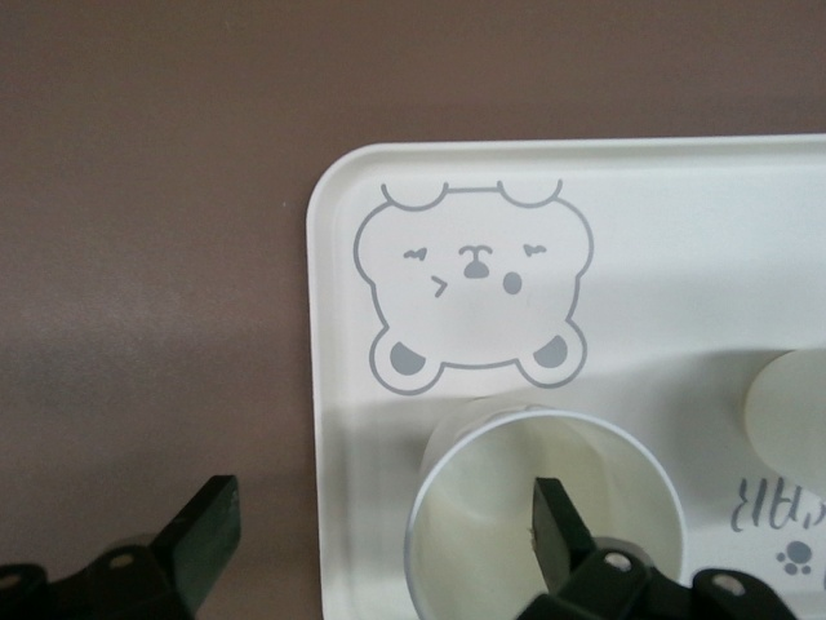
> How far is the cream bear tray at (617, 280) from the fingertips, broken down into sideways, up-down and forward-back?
right by 9.8 centimeters, up by 7.2 centimeters, forward by 6.2 centimeters
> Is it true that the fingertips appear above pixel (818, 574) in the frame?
yes
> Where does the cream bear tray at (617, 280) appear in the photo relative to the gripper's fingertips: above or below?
above
